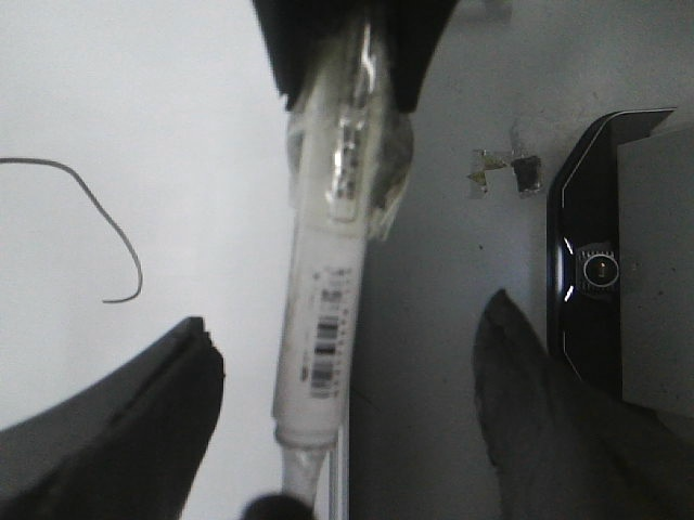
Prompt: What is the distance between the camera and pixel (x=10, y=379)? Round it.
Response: 11in.

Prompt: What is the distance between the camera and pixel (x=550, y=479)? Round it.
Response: 3in.

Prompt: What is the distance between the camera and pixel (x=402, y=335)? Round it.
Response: 42in.

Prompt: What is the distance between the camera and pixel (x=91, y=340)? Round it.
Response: 12in.

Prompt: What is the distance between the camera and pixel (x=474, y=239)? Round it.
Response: 42in.

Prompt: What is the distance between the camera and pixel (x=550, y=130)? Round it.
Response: 44in.

